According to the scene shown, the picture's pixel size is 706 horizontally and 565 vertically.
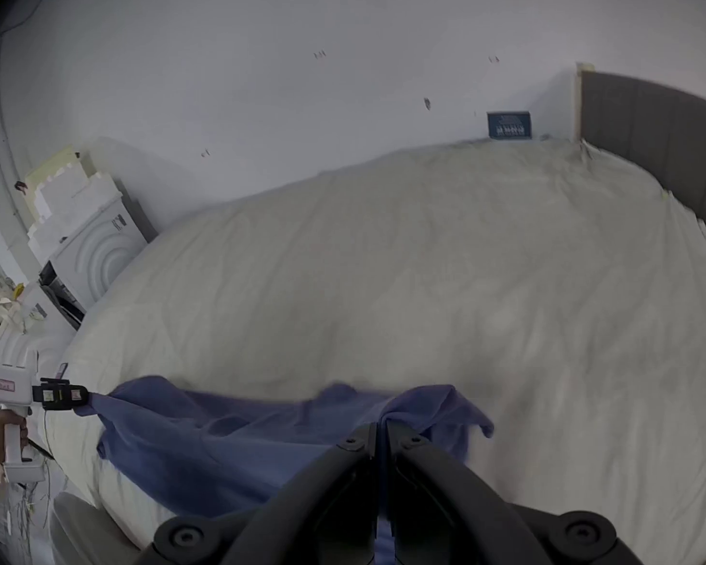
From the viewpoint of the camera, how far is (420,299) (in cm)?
35.9

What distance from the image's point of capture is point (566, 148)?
62.5 centimetres

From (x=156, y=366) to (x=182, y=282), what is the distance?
0.908ft

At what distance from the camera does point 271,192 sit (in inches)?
40.48

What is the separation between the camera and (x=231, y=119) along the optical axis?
985 millimetres

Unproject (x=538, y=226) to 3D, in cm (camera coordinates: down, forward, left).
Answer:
(-10.5, 39.4, -31.5)

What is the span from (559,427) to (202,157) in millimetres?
1501

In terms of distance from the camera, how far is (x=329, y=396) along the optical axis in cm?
28.8

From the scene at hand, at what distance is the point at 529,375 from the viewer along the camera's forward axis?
0.764 feet

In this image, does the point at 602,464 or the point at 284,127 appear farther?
the point at 284,127

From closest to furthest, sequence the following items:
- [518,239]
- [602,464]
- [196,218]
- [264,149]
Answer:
[602,464] < [518,239] < [264,149] < [196,218]

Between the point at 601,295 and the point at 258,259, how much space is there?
63.4 centimetres

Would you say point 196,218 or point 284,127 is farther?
point 196,218

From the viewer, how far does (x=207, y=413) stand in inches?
12.00

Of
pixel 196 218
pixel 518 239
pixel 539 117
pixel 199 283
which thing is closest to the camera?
pixel 518 239

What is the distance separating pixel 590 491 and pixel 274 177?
4.381 ft

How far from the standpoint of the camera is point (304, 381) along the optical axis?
321mm

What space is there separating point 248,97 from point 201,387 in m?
1.088

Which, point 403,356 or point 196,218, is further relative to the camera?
point 196,218

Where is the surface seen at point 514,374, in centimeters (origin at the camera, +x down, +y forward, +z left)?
(9.5, 24.1, -16.8)

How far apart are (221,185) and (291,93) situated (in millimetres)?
553

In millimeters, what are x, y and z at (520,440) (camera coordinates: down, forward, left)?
(145, 191, -152)

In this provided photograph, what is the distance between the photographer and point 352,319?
0.371m
